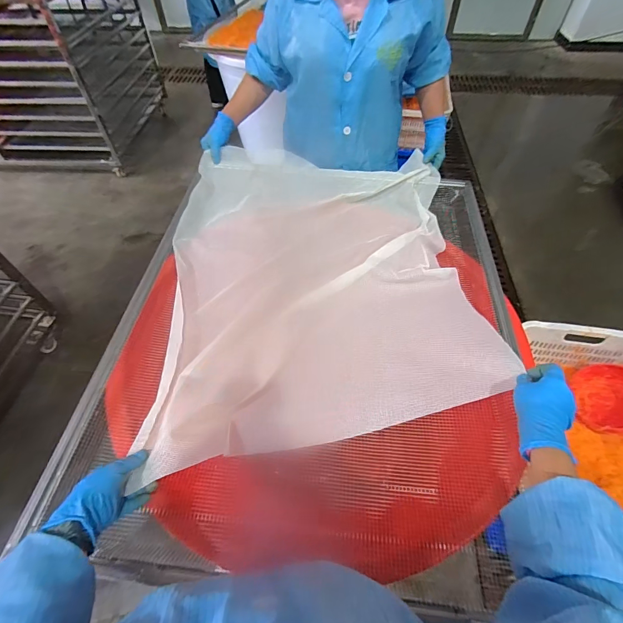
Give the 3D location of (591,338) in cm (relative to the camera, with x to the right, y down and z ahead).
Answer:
(84.6, 8.1, 106.0)

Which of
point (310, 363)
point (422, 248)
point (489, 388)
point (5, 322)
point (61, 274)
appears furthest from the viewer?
point (61, 274)

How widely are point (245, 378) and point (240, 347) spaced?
7.2cm

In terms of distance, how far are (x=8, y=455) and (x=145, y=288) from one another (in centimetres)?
130.4

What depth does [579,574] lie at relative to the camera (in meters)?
0.335

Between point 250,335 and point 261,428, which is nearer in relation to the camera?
point 261,428

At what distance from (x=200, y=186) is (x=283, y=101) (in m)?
0.383

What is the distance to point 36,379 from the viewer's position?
1584 millimetres

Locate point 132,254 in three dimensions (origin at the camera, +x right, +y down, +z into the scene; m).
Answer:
(-1.089, -0.350, 2.141)

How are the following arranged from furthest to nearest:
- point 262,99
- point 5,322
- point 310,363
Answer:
point 5,322
point 262,99
point 310,363

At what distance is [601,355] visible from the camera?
1077 mm

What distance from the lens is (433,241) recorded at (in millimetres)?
890

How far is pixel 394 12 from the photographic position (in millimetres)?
844

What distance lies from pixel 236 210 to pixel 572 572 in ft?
3.174

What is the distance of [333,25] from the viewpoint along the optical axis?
2.790 feet

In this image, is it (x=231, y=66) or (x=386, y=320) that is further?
(x=231, y=66)

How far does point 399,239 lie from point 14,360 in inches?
62.77

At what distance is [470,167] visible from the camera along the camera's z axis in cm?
253.1

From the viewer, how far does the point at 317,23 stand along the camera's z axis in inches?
33.38

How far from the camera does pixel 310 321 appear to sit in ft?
2.588

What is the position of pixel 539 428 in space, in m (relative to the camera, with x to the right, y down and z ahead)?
(0.303, 0.156, 0.465)

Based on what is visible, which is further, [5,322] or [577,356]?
[5,322]

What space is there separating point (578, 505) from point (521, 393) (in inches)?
6.64
